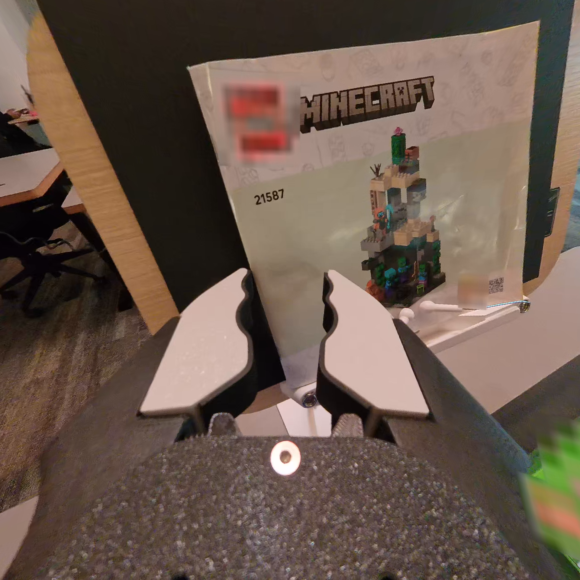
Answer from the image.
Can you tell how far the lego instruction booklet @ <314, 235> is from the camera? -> 14.3cm.
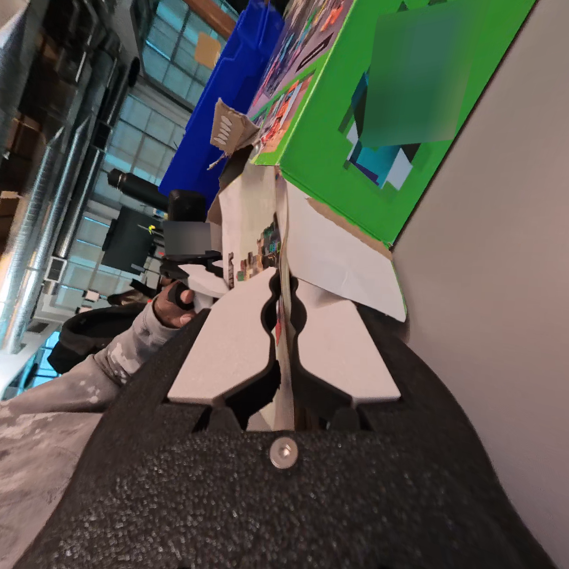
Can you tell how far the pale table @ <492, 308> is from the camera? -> 10.3cm.
